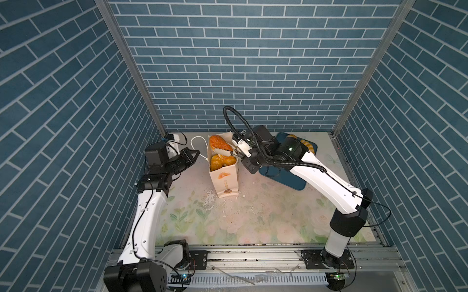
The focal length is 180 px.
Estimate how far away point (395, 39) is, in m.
0.804
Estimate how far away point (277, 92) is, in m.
1.048
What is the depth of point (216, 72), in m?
0.957
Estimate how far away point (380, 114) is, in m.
0.874
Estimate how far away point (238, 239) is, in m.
0.812
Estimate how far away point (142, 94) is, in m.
1.024
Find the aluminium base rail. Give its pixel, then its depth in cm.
(212, 268), 73.5 cm
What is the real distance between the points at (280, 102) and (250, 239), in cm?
77.7
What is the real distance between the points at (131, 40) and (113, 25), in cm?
8.0
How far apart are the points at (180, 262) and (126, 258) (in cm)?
28.7
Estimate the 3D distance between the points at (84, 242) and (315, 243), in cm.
91.6
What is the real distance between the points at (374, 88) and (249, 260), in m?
1.025
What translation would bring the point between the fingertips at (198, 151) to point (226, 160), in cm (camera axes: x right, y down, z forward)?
10.7, 4.6, 13.8
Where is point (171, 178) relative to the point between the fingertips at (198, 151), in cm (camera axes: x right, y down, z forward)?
-4.4, 8.6, -17.7
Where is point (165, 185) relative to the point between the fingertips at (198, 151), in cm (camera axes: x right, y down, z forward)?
-4.3, 9.7, -22.2
